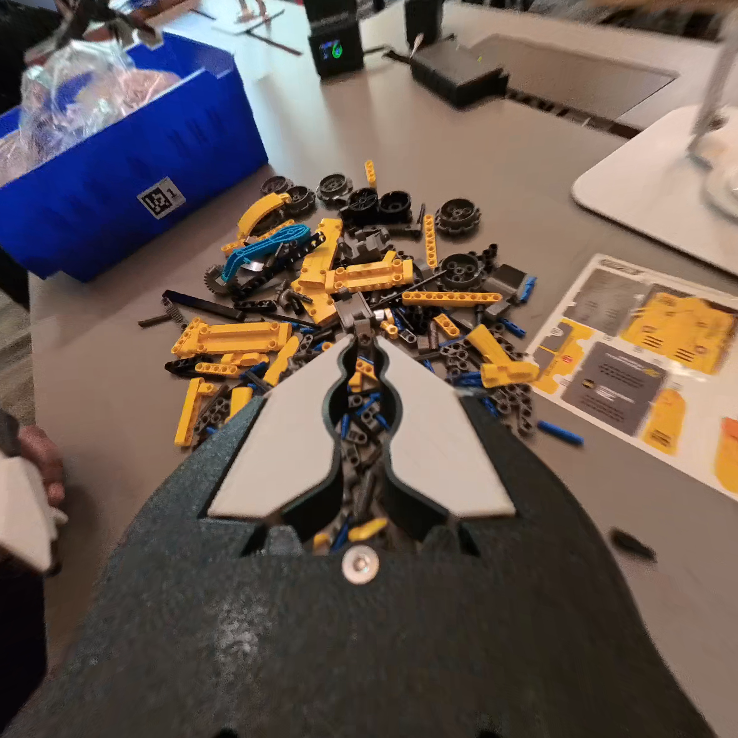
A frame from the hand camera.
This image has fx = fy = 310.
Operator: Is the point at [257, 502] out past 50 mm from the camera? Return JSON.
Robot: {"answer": true}
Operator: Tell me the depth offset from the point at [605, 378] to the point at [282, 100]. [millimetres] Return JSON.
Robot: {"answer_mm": 284}
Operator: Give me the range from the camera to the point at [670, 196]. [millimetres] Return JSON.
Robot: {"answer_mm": 243}
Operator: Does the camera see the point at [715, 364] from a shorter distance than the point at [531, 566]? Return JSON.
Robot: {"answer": false}
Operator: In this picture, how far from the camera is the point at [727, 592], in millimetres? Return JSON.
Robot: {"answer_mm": 140}
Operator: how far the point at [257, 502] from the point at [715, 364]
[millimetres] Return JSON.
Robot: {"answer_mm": 261}
